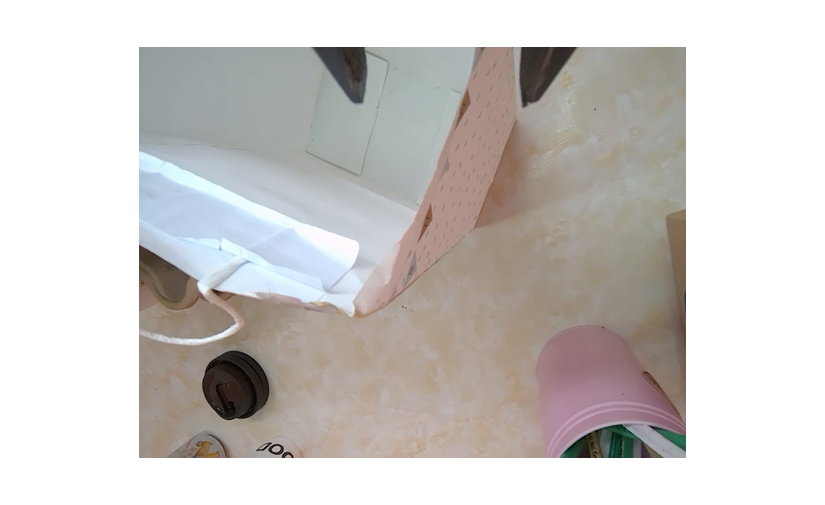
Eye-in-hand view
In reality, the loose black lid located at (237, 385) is 3 in wide.
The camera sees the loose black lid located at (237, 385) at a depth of 18 in.
